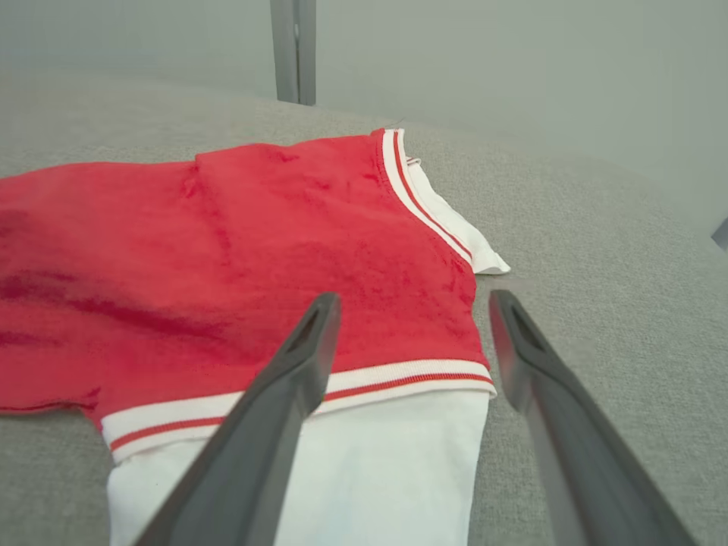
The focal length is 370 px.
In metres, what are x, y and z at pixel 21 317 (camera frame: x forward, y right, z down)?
(0.169, -0.148, 0.019)

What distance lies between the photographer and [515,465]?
0.157 metres

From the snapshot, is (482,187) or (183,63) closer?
(482,187)

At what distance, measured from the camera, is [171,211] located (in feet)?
0.701

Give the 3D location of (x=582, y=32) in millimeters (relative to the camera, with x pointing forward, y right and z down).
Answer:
(576, 362, -402)

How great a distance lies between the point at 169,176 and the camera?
9.13 inches

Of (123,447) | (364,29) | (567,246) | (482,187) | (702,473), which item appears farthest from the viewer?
(364,29)

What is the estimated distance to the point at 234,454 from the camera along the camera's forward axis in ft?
0.209

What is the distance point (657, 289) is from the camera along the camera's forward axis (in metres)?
0.245

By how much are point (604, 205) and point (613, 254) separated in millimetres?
78

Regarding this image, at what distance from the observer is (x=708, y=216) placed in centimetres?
76.0

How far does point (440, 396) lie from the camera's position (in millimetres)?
162

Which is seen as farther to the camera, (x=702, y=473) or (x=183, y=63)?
(x=183, y=63)

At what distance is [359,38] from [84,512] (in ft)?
2.330

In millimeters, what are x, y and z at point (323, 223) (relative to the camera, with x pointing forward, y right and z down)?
(212, -23, -28)

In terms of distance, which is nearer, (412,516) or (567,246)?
(412,516)

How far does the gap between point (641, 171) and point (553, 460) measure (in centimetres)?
88.3

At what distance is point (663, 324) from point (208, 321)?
0.268 meters

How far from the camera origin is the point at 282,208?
0.216 m

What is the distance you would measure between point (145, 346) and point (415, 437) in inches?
4.89

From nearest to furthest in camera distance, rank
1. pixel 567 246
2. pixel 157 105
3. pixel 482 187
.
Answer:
pixel 567 246, pixel 482 187, pixel 157 105

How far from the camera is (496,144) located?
1.293ft

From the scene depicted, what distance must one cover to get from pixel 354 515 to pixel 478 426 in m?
0.061
